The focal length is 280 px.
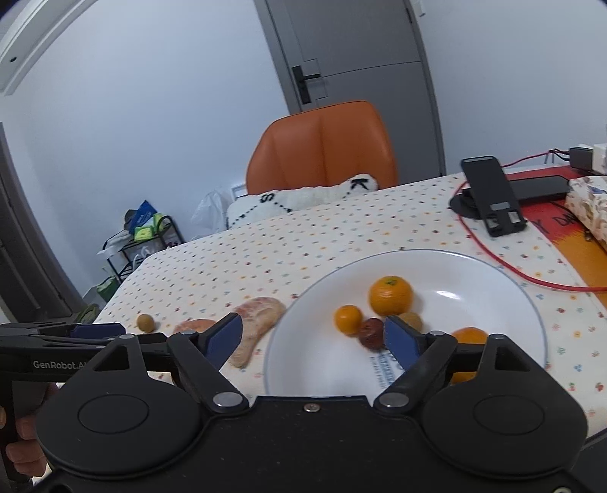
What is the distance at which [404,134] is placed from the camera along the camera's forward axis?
1569 mm

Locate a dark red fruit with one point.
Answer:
(372, 332)

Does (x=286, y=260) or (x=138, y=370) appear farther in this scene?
(x=286, y=260)

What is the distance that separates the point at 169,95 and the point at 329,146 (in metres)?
1.311

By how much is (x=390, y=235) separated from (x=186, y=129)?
5.414 feet

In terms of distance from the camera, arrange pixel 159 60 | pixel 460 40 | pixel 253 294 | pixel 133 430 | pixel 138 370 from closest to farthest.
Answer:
pixel 133 430, pixel 138 370, pixel 253 294, pixel 460 40, pixel 159 60

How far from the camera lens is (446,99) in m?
1.288

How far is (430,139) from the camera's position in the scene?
1.576 metres

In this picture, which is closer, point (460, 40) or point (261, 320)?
point (261, 320)

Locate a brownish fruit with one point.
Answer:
(412,321)

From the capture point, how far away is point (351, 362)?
216mm

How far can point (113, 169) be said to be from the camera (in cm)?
163.1

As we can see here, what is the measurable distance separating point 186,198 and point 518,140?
1.909m

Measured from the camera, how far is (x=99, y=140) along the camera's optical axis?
4.947 ft

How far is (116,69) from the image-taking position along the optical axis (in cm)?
126.6

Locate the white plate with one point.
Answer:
[493,266]

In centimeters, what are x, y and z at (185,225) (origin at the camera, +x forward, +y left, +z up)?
(187.9, 89.8, 17.9)

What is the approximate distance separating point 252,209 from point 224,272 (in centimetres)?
42.7

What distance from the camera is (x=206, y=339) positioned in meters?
0.095

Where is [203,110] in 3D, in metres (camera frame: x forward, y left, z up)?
(1.488, 0.662, 0.851)
